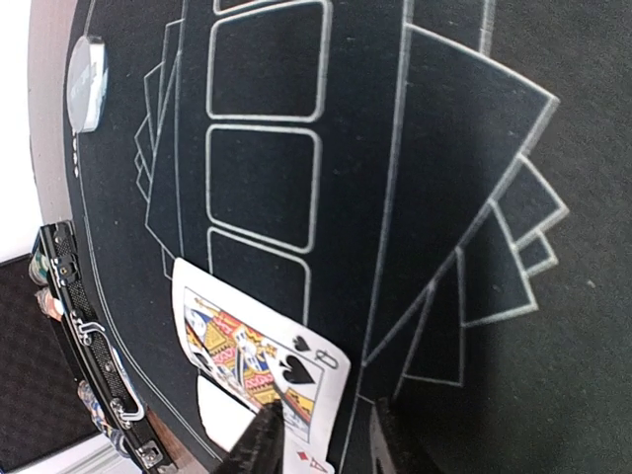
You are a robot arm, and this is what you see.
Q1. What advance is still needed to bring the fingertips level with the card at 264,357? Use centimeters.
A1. ~2.5 cm

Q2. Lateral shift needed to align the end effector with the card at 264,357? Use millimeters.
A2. 24 mm left

